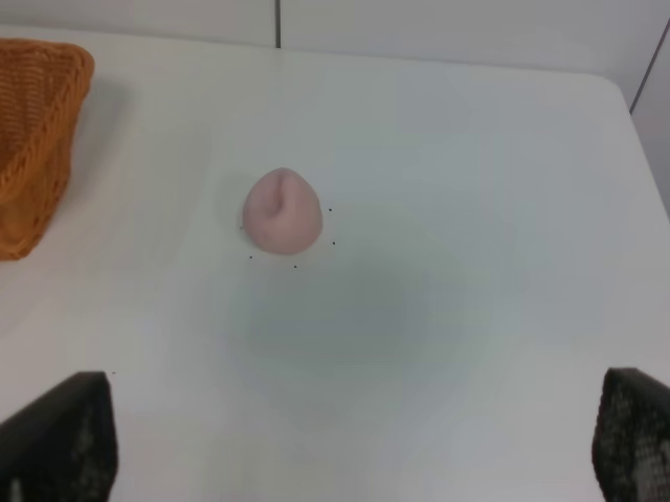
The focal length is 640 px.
In this image, which is closer: the peach seen at (283,211) or pixel (226,411)?
Answer: Looks like pixel (226,411).
How far does pixel (117,433) lie from the point of view of this shot?
Answer: Its depth is about 10.2 centimeters.
Estimate the distance from the camera to pixel (22,247).
Answer: The camera is 47.5 centimeters from pixel (22,247).
Say whether pixel (271,453) sits closer to the lens than pixel (431,35) does. (yes/no)
Answer: Yes.
Quick one: depth of pixel (191,230)?
Answer: Close to 51.0 centimeters.
Depth of pixel (579,220) from the viewer?
Answer: 53.5 centimeters.
